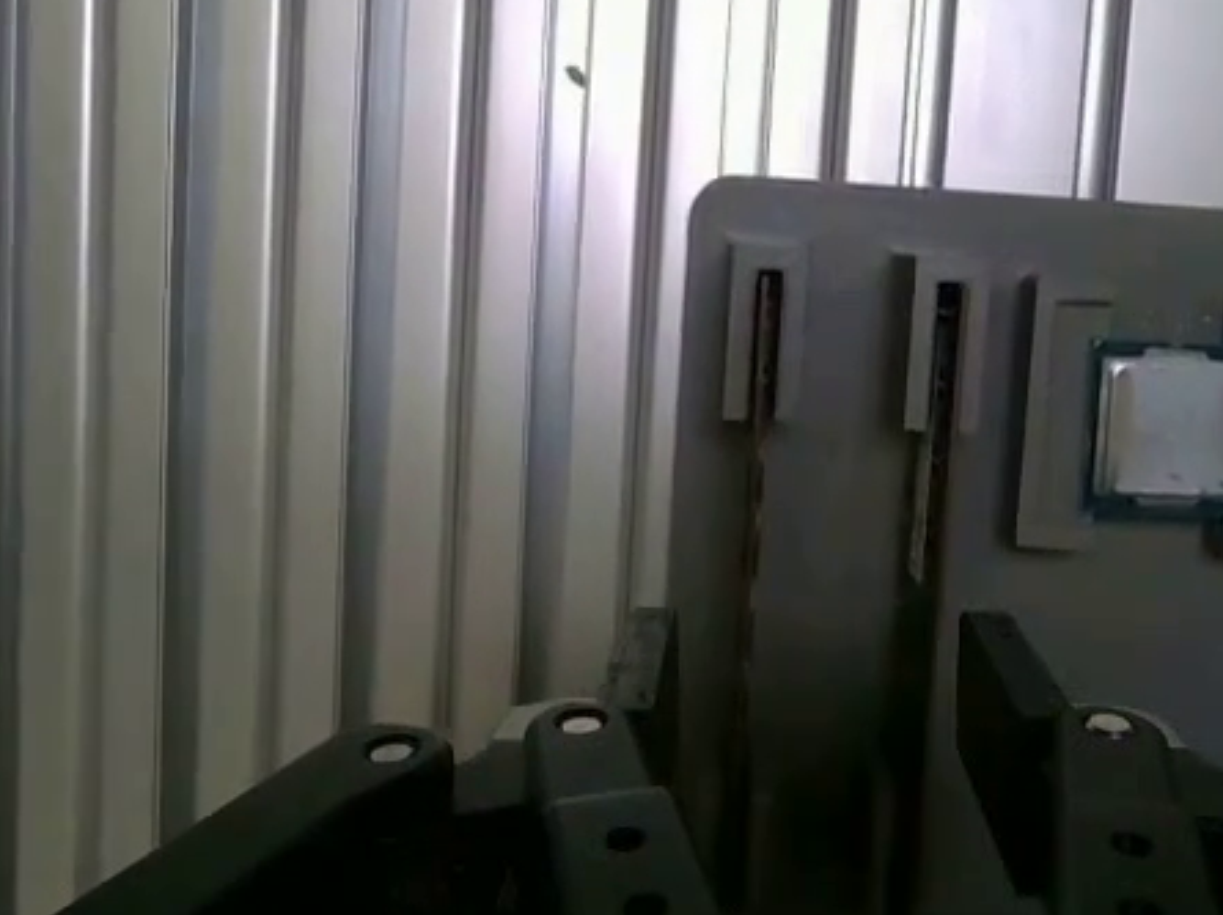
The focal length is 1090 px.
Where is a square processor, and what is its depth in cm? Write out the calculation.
Location: (1174, 402)
Edge pixels: (1165, 517), (1175, 347)
Size in the image = √((1175 - 1165)² + (517 - 347)²) = 170 px
True size ≈ 3.7 cm
Depth = focal length × true size / size in the image = 1090 × 3.7 / 170 = 23.7 cm
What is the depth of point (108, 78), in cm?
23.3
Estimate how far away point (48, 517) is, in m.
0.239
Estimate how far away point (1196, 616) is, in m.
0.242
